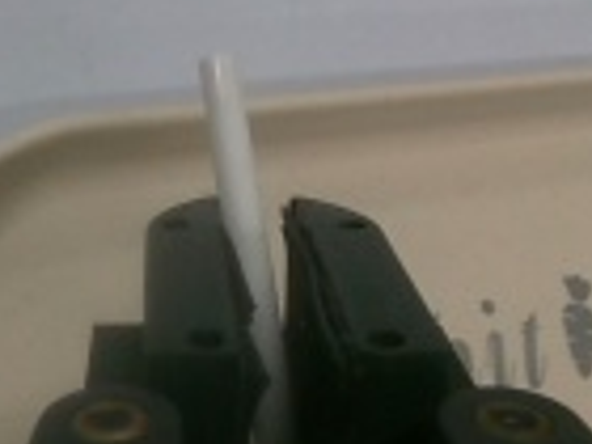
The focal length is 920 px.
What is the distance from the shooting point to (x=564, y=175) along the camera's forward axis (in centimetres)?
19.8

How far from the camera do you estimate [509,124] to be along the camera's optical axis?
0.196 meters

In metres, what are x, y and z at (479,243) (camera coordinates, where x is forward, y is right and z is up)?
(0.181, 0.034, -0.004)

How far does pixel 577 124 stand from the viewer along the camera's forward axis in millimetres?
206

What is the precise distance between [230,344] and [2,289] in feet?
0.219

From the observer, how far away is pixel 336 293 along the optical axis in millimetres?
87

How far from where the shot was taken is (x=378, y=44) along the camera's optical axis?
0.193 m

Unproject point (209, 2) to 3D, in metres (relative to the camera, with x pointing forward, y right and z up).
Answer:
(0.177, -0.017, 0.043)

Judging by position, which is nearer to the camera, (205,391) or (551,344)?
(205,391)

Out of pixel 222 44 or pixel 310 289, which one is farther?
pixel 222 44

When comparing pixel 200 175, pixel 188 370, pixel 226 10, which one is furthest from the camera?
pixel 226 10

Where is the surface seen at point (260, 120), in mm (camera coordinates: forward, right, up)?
(162, -7, 18)

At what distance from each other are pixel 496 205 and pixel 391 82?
3.2cm

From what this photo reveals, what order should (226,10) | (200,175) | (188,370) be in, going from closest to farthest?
(188,370)
(200,175)
(226,10)

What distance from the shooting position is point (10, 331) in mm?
132

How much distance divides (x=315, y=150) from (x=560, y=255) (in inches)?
2.19

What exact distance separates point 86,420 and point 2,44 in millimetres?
101

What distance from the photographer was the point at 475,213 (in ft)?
0.601

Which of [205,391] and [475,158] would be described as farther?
[475,158]

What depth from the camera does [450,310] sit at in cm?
17.2

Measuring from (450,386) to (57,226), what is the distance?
0.264 ft

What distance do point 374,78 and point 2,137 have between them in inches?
3.07

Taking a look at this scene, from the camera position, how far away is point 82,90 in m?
0.157
